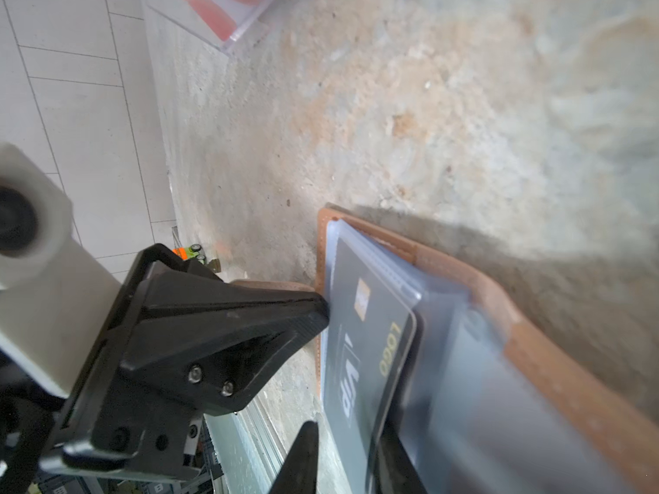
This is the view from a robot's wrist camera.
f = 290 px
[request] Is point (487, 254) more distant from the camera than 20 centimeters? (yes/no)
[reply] no
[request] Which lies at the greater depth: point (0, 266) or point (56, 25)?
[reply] point (56, 25)
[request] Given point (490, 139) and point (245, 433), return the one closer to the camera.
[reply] point (490, 139)
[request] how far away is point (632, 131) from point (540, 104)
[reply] 1.6 centimeters
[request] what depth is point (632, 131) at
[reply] 4.9 centimeters
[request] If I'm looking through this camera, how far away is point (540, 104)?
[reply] 6.0 centimeters
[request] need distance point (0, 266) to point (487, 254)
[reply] 14.8 centimeters
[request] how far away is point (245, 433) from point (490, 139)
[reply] 40.5 centimeters
